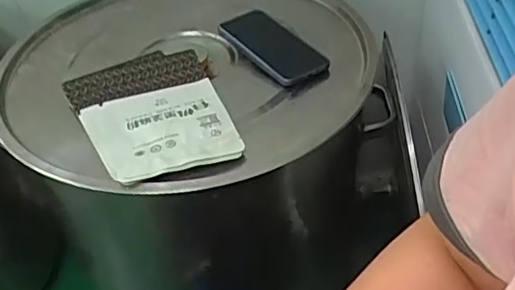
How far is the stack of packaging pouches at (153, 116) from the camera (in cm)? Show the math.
Endpoints: (90, 142), (220, 98)
Physical size ≈ 17.1 cm
Size in pixels = √((220 − 90)² + (142 − 98)²) = 137 px
Focal length ≈ 550 px
Distance = focal length × physical size / size in pixels = 550 × 17.1 / 137 = 68.6 cm
